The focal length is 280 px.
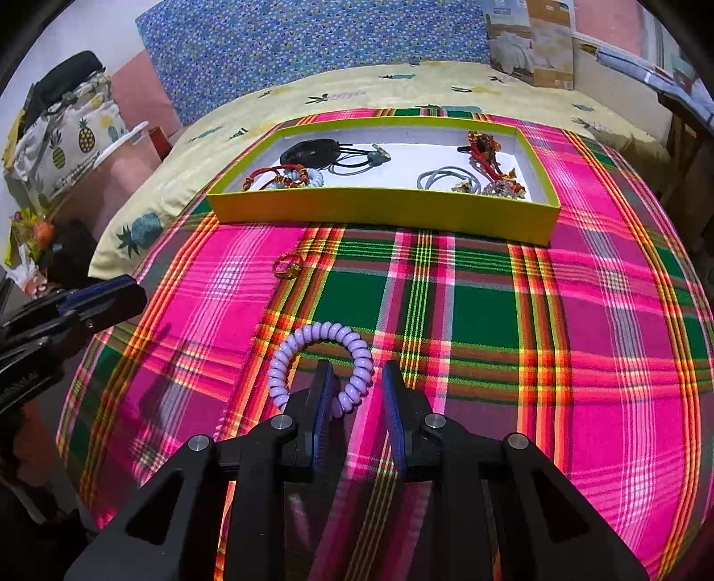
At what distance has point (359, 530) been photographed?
8.6 centimetres

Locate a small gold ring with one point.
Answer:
[288,265]

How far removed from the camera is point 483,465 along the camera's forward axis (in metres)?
0.062

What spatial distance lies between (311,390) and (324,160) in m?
0.229

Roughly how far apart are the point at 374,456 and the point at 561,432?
9.0 cm

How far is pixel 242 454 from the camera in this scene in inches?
2.45

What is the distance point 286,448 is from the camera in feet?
0.231

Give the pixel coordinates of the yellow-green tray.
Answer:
(384, 212)

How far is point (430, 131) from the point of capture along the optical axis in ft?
0.797

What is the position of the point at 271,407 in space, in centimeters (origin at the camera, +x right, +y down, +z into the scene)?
(-4.1, 5.3, 12.5)

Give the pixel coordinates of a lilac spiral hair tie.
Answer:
[321, 364]

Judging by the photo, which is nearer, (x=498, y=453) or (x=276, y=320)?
(x=498, y=453)

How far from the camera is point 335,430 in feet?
0.378

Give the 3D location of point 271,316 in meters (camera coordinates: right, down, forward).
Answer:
(-0.050, 0.010, 0.158)

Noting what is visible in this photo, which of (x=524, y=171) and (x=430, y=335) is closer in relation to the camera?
(x=430, y=335)

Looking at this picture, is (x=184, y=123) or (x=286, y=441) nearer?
(x=286, y=441)

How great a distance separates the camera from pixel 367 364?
0.126 m

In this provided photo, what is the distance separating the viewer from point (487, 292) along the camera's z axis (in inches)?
5.60

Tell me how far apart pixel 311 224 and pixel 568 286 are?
0.613 ft

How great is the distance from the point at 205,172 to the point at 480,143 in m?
0.562
